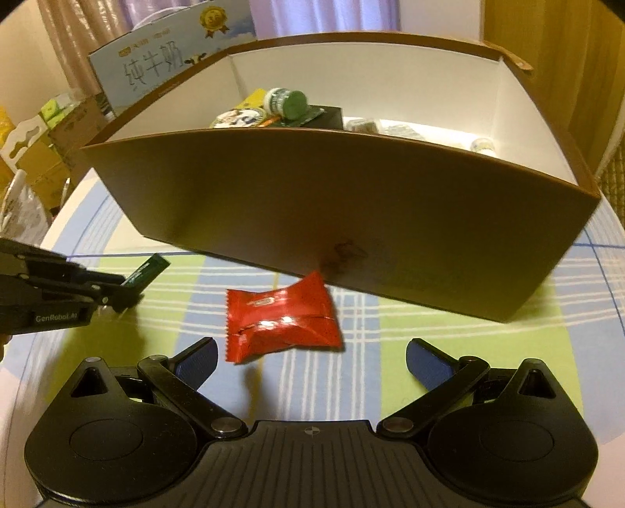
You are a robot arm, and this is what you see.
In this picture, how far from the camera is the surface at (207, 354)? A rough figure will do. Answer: 12 cm.
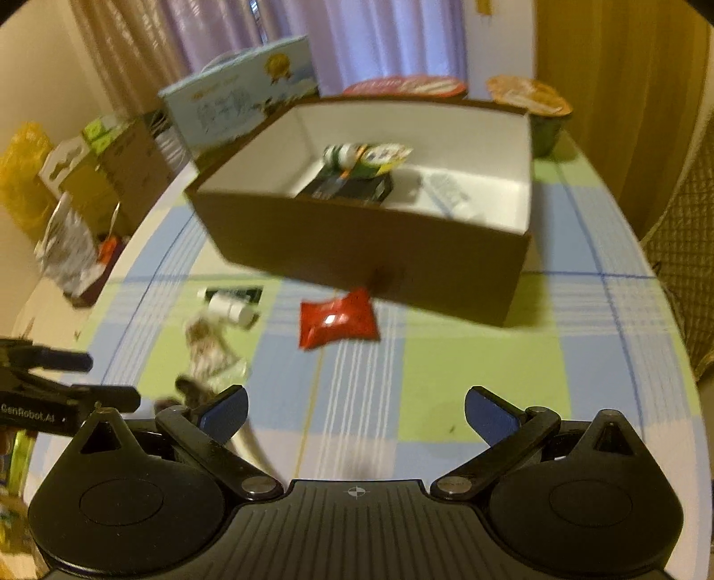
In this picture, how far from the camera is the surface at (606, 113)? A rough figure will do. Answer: 49 cm.
